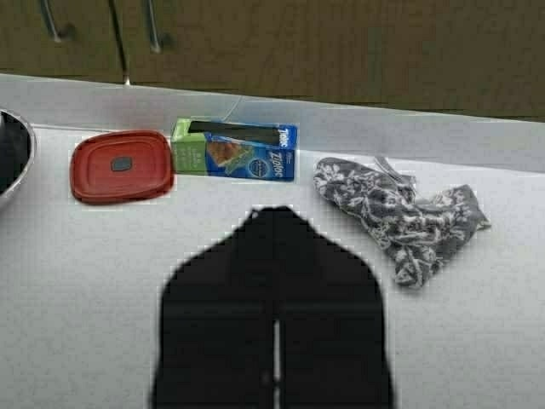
Where along the depth axis is the spot at pixel <418, 315>, counting from the camera?
Roughly 66.1 centimeters.
Of the spot at pixel <23, 263> and the spot at pixel <467, 82>, which is a longer way from the camera?
The spot at pixel <23, 263>.
Farther one, the spot at pixel <505, 65> or the spot at pixel <128, 344>?
The spot at pixel <128, 344>.
The spot at pixel <360, 48> closer than 16 centimeters to the lens? Yes or no?
No.
Report the depth value at the spot at pixel <14, 126>.
Roughly 81.4 centimeters.
Estimate how far the spot at pixel <360, 48> lies from the spot at pixel <23, 263> in the physical scene.
Roughly 53.7 centimeters.
